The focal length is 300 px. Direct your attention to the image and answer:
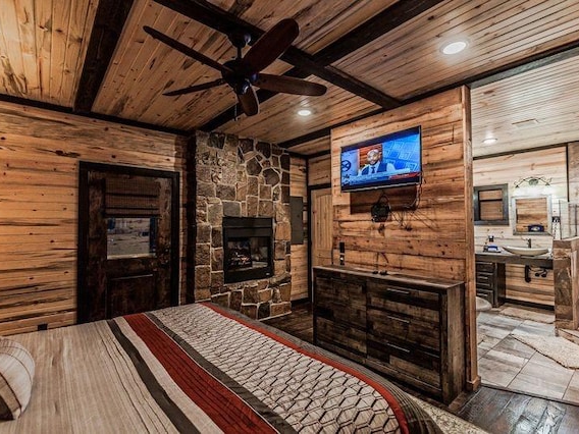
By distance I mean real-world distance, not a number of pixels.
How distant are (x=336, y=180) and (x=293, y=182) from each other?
176cm

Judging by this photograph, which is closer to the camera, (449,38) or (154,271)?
(449,38)

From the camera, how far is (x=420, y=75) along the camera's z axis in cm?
273

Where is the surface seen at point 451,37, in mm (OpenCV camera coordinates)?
(1154, -1286, 2173)

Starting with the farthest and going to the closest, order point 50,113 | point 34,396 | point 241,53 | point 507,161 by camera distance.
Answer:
point 507,161 → point 50,113 → point 241,53 → point 34,396

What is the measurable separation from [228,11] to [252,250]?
350cm

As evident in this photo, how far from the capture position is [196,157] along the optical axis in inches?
161

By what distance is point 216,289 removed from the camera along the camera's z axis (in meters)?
4.19

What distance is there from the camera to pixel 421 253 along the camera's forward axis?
3106 mm

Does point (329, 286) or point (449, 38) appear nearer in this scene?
point (449, 38)

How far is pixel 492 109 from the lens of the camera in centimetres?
358

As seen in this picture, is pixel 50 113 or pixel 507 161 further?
pixel 507 161

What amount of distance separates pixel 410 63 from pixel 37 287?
14.1 ft

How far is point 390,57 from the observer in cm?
243

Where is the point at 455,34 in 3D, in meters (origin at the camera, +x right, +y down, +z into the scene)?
(1.16, -1.29, 2.14)

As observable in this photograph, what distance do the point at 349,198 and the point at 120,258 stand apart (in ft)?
9.67

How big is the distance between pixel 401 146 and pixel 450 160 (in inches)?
19.2

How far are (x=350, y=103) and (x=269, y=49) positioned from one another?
6.13 feet

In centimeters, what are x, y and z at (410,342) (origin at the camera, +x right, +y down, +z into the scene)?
(108, 113, 273)

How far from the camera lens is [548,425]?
2.22 metres

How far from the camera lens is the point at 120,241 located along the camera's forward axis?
3756 millimetres

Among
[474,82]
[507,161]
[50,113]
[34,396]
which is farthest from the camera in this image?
[507,161]

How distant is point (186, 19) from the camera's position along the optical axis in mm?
1954
